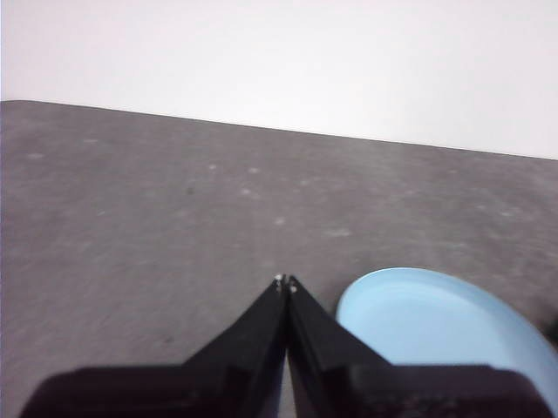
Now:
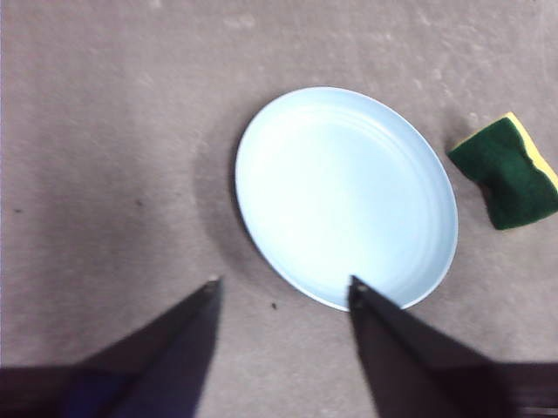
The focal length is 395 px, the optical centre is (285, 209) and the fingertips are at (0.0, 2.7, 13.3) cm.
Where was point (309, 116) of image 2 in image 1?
[398, 290]
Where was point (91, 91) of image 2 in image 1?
[230, 269]
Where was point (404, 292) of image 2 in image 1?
out of view
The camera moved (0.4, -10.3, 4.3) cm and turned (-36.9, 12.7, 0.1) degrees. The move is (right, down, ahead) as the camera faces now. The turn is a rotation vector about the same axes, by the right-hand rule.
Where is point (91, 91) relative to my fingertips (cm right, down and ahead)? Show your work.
In image 1: (230, 269)
Lens distortion: small
Corrected for the turn = (230, 269) rotated by (36.9, -12.7, -0.1) degrees = (119, -9)
Shift in y = -9 - 91 = -100 px
Pixels from centre = -9 - 209 = -218 px
Depth = (focal length · move down - pixels from centre · move ahead) / shift = (395 · (-10.3) - (-218) · 4.3) / (-100) = (-4068.5 - (-937.4)) / (-100) = -3131.1 / (-100) = 31.3 cm
Right of the camera = (x - centre x) · depth / focal length = (91 - 285) · 31.3 / 395 = -15.4 cm
Down from the camera = (y - centre y) · depth / focal length = (91 - 209) · 31.3 / 395 = -9.4 cm
From the fingertips = (right, down, depth) - fingertips = (-15.4, -9.4, 31.3) - (0.0, 2.7, 13.3) = (-15.4, -12.1, 18.0) cm
Would the fingertips close on that exact spot? no
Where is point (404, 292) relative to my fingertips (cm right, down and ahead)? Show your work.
In image 1: out of view, so can't triangulate
Depth by eye ≈ 30.9 cm
Right of the camera = (x - centre x) · depth / focal length = (404 - 285) · 30.9 / 395 = 9.3 cm
Down from the camera = (y - centre y) · depth / focal length = (292 - 209) · 30.9 / 395 = 6.5 cm
From the fingertips = (right, down, depth) - fingertips = (9.3, 6.5, 30.9) - (0.0, 2.7, 13.3) = (9.3, 3.8, 17.6) cm
Would the fingertips close on that exact spot? no
